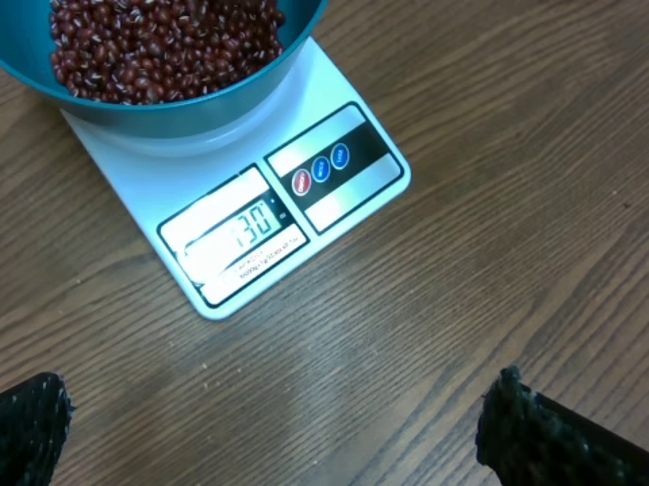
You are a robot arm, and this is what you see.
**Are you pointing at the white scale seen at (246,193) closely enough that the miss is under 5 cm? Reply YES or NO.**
YES

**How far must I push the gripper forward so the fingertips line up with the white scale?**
16.7 cm

